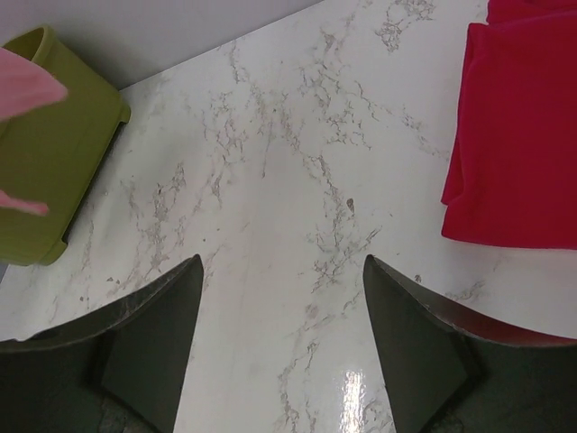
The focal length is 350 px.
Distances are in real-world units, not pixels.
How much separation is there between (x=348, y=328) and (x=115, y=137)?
1.843ft

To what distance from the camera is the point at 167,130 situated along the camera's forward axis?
0.562 m

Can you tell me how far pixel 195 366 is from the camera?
35.9 centimetres

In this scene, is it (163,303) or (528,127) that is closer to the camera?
(163,303)

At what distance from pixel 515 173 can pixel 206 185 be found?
1.117 ft

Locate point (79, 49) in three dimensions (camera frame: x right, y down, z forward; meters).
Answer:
(-0.375, -0.305, 0.632)

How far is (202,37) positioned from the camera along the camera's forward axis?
57.2 cm

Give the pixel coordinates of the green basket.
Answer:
[41,198]

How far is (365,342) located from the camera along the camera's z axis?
0.282 m

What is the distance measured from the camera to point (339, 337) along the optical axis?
11.58 inches

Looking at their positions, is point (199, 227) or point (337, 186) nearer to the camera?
point (337, 186)

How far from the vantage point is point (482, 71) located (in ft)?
0.927

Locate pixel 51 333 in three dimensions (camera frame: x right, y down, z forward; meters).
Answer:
(-0.051, 0.025, 0.075)

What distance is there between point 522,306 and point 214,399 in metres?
0.273

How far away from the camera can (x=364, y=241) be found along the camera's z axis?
316mm

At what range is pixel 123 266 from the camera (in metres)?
0.484

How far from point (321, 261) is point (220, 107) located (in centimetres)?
29.8

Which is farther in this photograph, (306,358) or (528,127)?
(306,358)
